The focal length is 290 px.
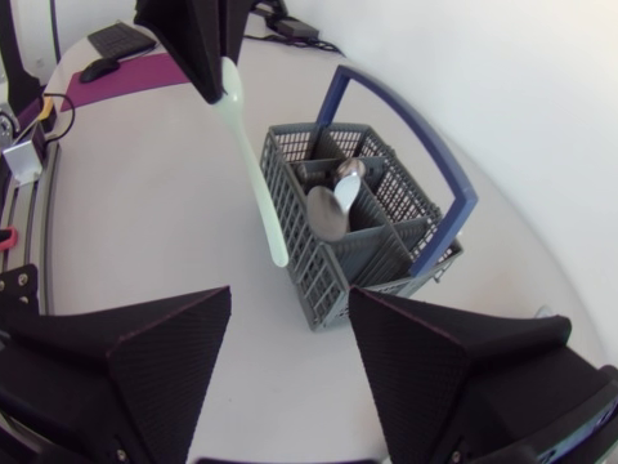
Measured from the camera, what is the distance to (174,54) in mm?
132

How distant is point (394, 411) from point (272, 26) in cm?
128.9

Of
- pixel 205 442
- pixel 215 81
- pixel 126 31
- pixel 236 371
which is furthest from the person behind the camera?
pixel 126 31

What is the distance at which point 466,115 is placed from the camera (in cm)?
64.4

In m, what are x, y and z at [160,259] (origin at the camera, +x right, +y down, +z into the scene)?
(-0.179, 0.035, 0.321)

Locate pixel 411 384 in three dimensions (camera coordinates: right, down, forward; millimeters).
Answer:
(29, 43, 71)

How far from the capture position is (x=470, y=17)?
19.89 inches

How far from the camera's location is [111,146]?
1.350ft

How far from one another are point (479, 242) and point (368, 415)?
0.370 m

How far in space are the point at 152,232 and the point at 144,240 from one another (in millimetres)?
15

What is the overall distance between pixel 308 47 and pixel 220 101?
983 mm

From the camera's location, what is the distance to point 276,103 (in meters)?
0.594

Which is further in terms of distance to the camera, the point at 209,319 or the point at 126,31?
the point at 126,31

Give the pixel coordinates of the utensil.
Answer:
(256, 174)

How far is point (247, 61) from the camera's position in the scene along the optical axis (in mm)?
727

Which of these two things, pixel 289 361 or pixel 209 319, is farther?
pixel 289 361

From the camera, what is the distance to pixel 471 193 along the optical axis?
185 millimetres

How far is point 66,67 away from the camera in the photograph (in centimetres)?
56.7
